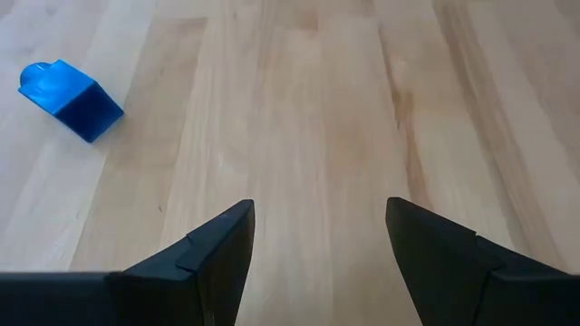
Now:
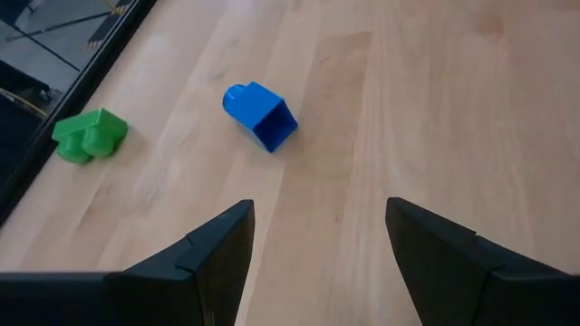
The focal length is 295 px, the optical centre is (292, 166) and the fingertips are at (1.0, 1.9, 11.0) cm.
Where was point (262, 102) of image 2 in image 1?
[70, 84]
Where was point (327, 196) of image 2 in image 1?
[151, 186]
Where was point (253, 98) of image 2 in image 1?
[58, 79]
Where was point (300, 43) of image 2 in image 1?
[132, 22]
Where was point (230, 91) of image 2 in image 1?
[28, 70]
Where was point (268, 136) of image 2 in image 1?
[83, 123]
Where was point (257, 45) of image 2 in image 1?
[80, 20]
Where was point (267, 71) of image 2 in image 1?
[90, 48]
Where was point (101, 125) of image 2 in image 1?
out of view
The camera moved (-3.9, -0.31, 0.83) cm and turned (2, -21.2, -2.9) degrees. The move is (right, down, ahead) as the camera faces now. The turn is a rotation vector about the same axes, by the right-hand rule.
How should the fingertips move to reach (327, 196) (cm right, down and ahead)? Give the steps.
Same point in image 1: (151, 186)
Lens distortion: small
Corrected for the turn = (151, 186) rotated by (-2, 21.2, 2.9) degrees = (268, 190)
Shift in x = 268 - 327 = -59 px
Pixels from centre = 268 - 292 = -24 px
Depth = (focal length * move right - pixels from centre * move ahead) / shift = (295 * (-3.9) - (-24) * 0.83) / (-59) = (-1150.5 - (-19.92)) / (-59) = -1130.58 / (-59) = 19.2 cm
Right of the camera = (x - centre x) * depth / focal length = (327 - 292) * 19.2 / 295 = 2.3 cm
Down from the camera = (y - centre y) * depth / focal length = (196 - 166) * 19.2 / 295 = 2.0 cm
Offset = (right, down, depth) - fingertips = (2.3, 2.0, 19.2) - (1.0, 1.9, 11.0) = (1.3, 0.1, 8.2) cm
Between the fingers? no
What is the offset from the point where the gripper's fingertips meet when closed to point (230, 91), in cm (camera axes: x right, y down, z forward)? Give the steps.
Same point in image 1: (28, 70)
Lens distortion: small
Corrected for the turn = (28, 70) rotated by (-2, 21.2, 2.9) degrees = (186, 91)
Shift in x = 186 - 230 = -44 px
Pixels from centre = 186 - 292 = -106 px
Depth = (focal length * move right - pixels from centre * move ahead) / shift = (295 * (-3.9) - (-106) * 0.83) / (-44) = (-1150.5 - (-87.98)) / (-44) = -1062.52 / (-44) = 24.1 cm
Right of the camera = (x - centre x) * depth / focal length = (230 - 292) * 24.1 / 295 = -5.1 cm
Down from the camera = (y - centre y) * depth / focal length = (91 - 166) * 24.1 / 295 = -6.1 cm
Offset = (right, down, depth) - fingertips = (-5.1, -6.1, 24.1) - (1.0, 1.9, 11.0) = (-6.1, -8.0, 13.1) cm
Between the fingers? no
